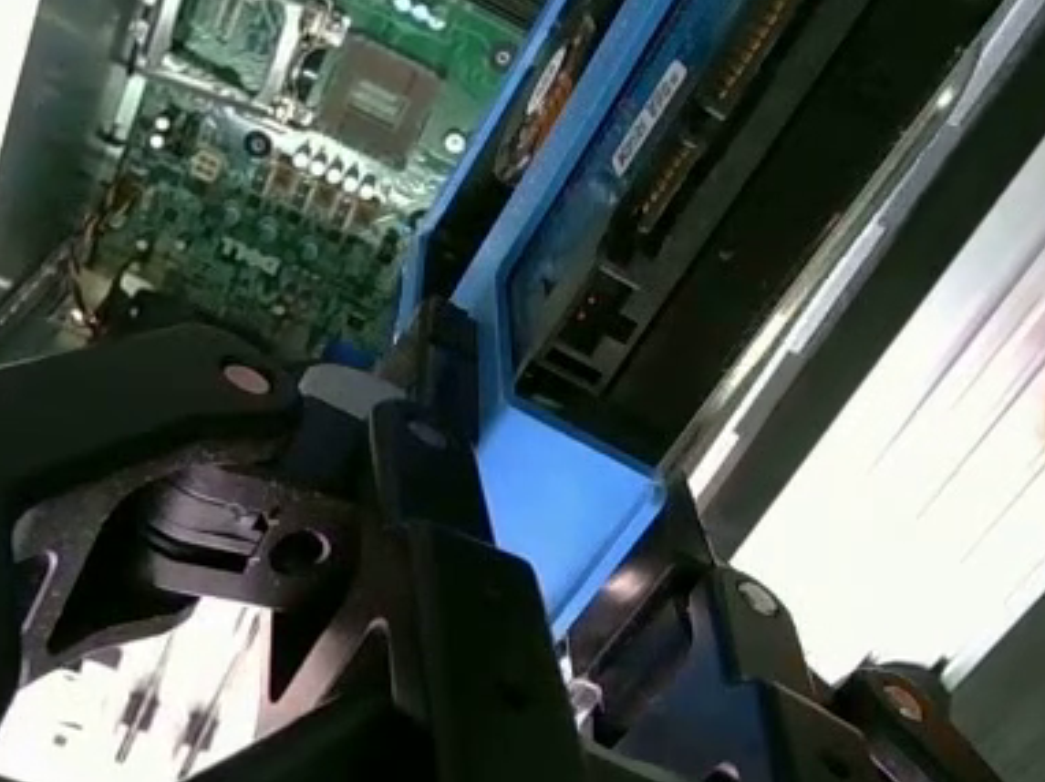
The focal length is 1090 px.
Query: Tell me the width of the processor chip at column 378, row 102 in the real world.
[A] 0.4 inches [B] 1.6 inches [C] 0.8 inches [D] 3.3 inches
Result: B
Query: Camera-to-processor chip at column 378, row 102 range?
[A] 3.6 inches [B] 17.1 inches [C] 7.9 inches
Result: B
